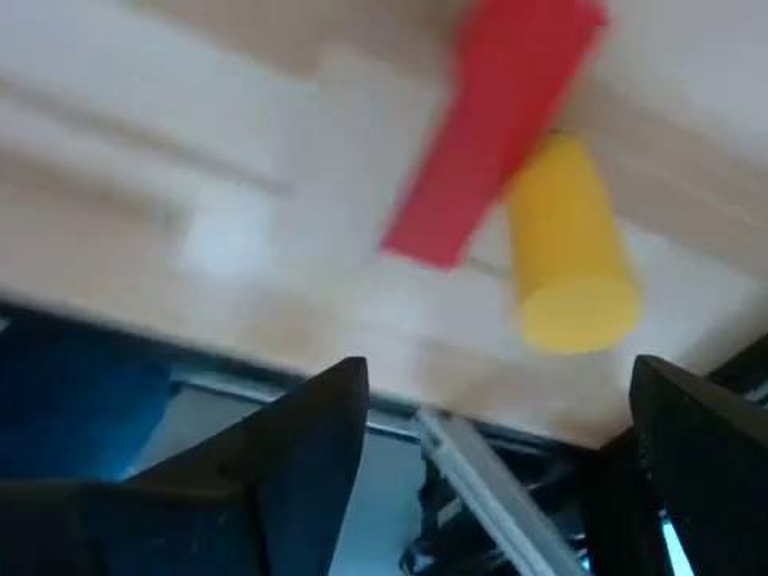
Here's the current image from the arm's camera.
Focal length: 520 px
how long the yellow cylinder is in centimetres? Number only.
6.3

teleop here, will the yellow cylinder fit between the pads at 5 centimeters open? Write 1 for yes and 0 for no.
1

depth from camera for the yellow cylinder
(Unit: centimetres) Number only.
12.6

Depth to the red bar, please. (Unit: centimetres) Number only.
14.1

